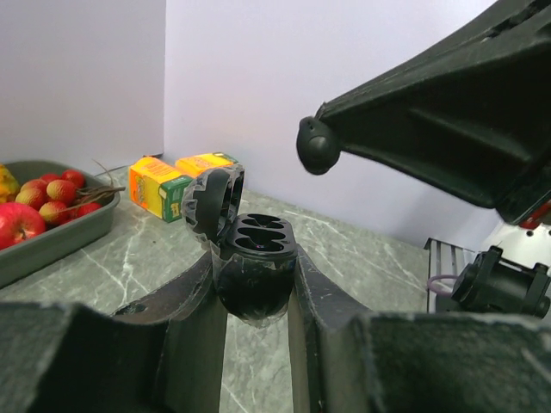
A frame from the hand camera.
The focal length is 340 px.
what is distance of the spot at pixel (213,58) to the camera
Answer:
0.768m
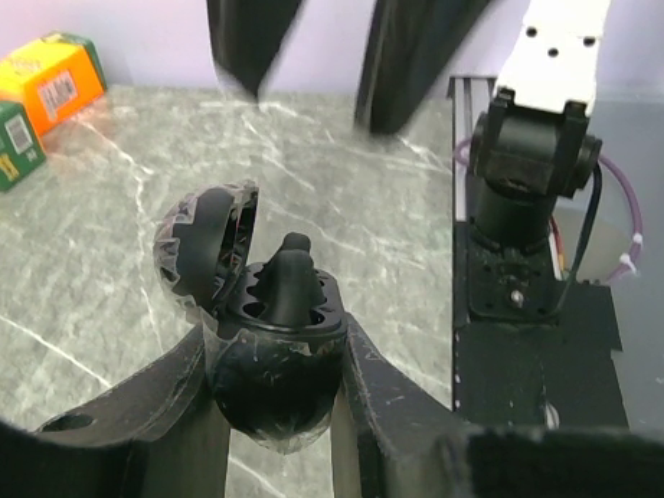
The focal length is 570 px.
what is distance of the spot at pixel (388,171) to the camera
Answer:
0.596m
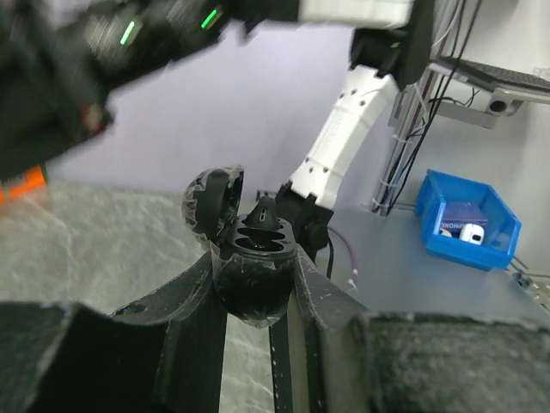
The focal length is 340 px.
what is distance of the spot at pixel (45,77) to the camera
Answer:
0.213m
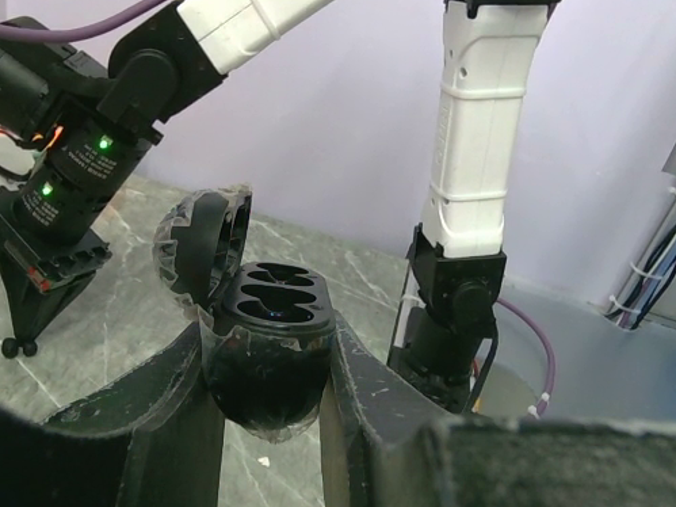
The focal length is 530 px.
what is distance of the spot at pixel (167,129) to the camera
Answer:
0.813m
